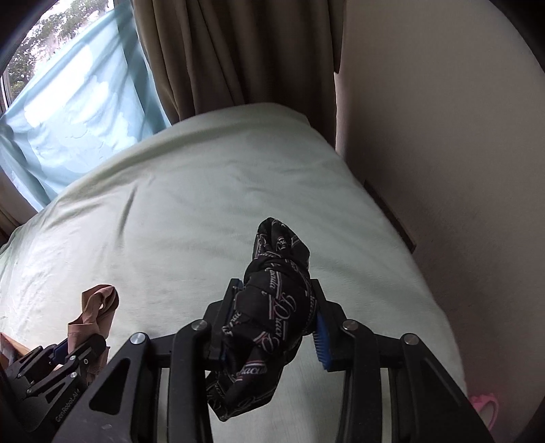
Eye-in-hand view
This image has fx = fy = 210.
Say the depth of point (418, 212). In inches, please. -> Around 14.7 in.
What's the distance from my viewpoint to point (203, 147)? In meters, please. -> Around 0.410 m.
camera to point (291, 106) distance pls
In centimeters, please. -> Around 58.6 cm.
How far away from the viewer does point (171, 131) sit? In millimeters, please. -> Around 448 mm.
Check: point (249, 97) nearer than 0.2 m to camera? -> Nope.
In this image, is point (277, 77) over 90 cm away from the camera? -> Nope.
